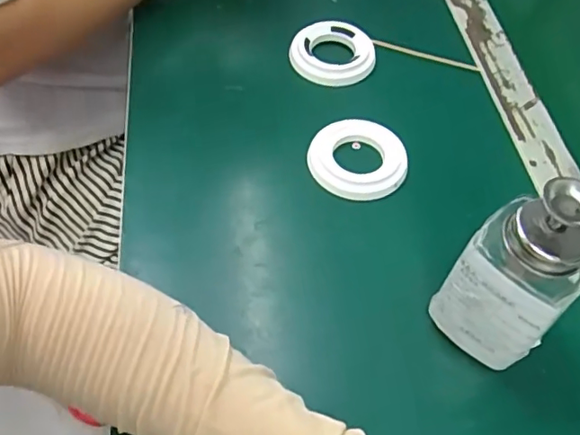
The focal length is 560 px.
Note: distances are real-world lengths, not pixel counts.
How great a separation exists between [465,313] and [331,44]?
11.40 inches

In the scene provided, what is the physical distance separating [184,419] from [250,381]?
0.114 feet

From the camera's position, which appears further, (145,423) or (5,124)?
(5,124)

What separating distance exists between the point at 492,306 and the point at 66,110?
460 millimetres

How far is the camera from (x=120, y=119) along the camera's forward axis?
0.62m

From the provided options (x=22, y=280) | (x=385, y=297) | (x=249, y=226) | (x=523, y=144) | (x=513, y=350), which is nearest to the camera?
(x=22, y=280)

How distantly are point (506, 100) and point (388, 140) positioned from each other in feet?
0.41

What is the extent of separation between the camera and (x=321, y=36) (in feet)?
1.65

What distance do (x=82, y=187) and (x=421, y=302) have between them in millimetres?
412

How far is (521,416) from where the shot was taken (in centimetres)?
32.0

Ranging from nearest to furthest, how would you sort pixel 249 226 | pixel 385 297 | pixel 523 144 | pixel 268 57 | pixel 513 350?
pixel 513 350 → pixel 385 297 → pixel 249 226 → pixel 523 144 → pixel 268 57

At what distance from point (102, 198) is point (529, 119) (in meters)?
0.43

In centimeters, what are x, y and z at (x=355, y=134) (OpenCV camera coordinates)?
(5.0, -6.4, 43.2)

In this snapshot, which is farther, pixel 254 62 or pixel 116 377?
pixel 254 62

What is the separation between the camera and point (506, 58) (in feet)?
1.69

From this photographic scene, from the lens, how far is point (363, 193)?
40.7 cm

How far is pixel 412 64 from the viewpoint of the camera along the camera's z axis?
509 millimetres

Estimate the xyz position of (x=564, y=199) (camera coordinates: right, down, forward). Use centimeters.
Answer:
(12.8, -0.9, 26.4)

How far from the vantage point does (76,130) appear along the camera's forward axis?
1.939 ft

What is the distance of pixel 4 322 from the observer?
253 mm

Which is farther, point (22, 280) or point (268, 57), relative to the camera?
point (268, 57)

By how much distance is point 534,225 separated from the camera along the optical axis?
0.27 metres

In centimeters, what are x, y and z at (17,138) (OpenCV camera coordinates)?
(-27.3, -7.9, 56.3)
